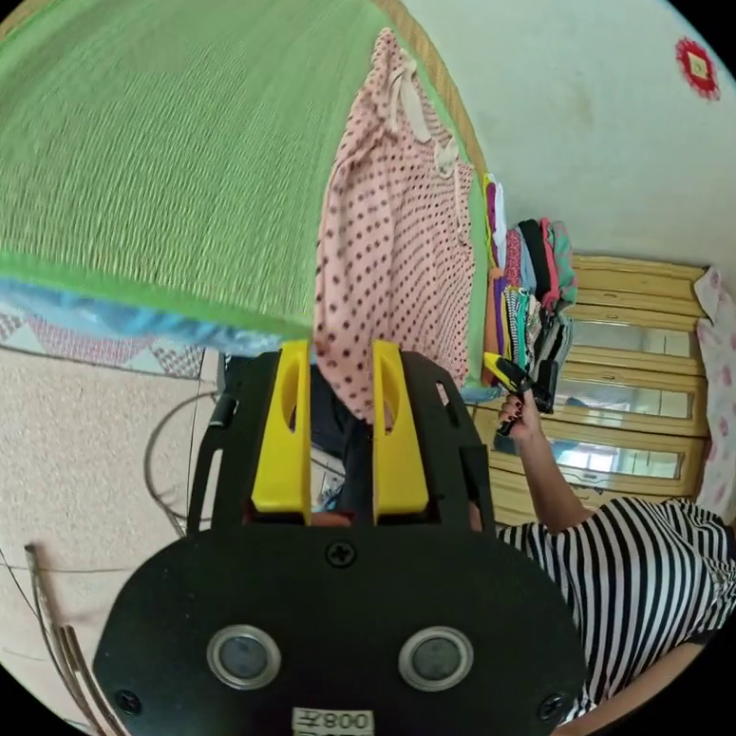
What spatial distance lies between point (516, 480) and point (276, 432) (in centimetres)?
182.4

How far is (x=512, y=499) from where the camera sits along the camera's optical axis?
4.827 ft

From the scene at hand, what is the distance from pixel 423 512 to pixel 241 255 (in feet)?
0.528

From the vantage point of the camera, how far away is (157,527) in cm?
59.6

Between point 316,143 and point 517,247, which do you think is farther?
point 517,247

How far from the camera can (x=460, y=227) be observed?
50.9cm

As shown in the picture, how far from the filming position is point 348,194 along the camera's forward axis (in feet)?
0.694

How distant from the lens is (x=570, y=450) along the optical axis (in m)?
1.390

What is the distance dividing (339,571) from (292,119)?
0.844ft

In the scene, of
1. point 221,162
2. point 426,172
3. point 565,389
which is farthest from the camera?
point 565,389

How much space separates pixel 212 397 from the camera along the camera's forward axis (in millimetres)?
717

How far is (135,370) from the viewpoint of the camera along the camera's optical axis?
521 millimetres

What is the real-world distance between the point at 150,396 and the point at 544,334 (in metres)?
1.484

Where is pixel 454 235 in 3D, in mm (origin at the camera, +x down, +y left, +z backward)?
(-258, -176, -478)

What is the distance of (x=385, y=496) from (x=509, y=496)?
1850mm

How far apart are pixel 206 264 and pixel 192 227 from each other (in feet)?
0.075

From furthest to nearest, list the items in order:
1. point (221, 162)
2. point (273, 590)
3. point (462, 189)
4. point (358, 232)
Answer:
point (462, 189) > point (358, 232) > point (221, 162) > point (273, 590)

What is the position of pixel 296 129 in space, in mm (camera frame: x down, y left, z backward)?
(-184, 51, -152)

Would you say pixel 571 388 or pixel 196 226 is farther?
pixel 571 388

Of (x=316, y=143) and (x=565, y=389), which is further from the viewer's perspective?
(x=565, y=389)

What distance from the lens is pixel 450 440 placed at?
8.2 centimetres

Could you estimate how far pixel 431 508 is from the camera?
66mm

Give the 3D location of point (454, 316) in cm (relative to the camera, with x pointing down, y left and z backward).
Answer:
(-9.7, -16.8, -50.2)
